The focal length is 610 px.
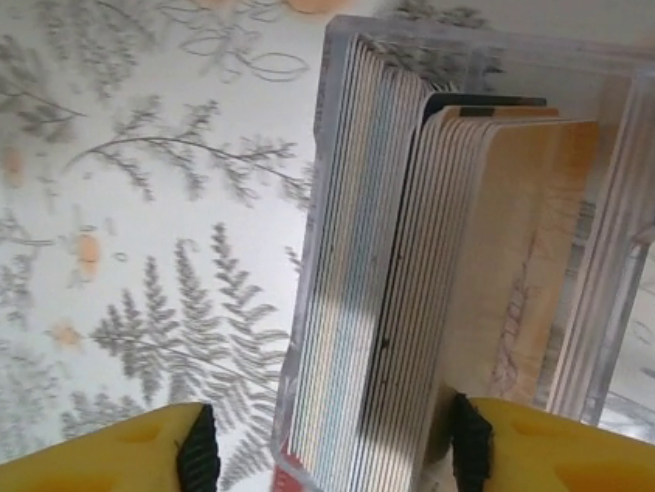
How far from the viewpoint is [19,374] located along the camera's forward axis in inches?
11.36

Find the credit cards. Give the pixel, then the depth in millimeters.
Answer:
(399,258), 88 millimeters

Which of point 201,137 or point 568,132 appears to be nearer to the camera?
point 568,132

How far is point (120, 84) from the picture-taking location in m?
0.214

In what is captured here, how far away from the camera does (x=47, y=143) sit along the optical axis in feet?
0.799

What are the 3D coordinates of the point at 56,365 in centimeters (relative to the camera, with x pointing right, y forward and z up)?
(-11.9, 27.0, -5.2)

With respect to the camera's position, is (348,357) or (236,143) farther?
(236,143)

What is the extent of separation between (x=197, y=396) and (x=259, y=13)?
13.6cm

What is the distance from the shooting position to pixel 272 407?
0.207 meters

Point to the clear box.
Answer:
(648, 213)

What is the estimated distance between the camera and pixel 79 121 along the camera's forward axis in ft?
0.756

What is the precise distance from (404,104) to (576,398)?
0.098 metres

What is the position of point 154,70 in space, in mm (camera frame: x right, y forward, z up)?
(-60, 204, 60)

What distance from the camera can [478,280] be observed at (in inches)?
3.65

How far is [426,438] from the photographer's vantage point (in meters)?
0.091

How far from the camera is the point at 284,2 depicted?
172 mm

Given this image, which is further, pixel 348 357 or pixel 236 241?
pixel 236 241

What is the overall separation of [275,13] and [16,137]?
14.4 centimetres

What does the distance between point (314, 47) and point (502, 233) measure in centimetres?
9.7
